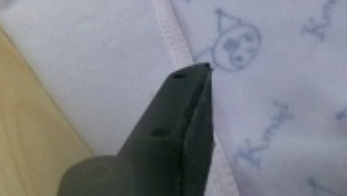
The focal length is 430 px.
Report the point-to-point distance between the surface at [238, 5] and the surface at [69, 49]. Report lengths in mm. It comes to 70mm.
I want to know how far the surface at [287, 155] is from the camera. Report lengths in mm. Its depth is about 122mm.
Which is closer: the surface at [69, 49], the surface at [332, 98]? That's the surface at [332, 98].
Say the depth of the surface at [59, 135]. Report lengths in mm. Approximately 177mm.
